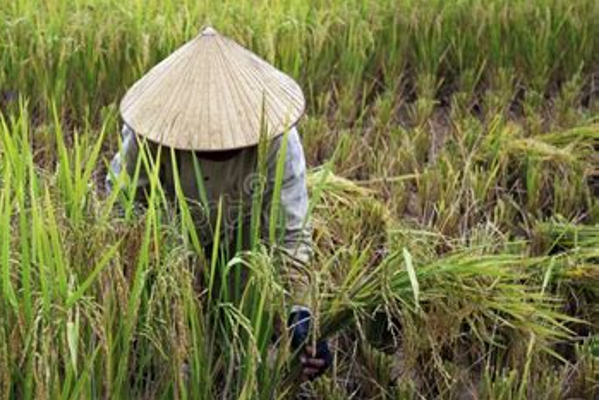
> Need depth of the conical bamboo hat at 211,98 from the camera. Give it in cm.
290.8 cm
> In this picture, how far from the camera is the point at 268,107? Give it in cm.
296.3 cm
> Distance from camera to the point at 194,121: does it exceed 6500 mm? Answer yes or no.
no
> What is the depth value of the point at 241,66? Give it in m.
2.972 m
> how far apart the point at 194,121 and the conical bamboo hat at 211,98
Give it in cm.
6.5 cm
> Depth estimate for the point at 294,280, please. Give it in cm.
296.9 cm
